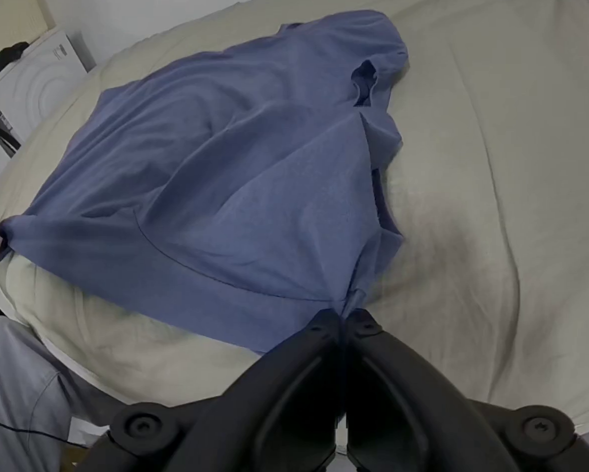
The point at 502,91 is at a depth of 7.9 in.
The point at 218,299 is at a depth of 7.6 in.
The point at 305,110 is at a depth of 10.1 in.
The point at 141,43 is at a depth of 37.5 in.
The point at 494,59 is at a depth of 8.9 in.
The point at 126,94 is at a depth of 17.6 in.
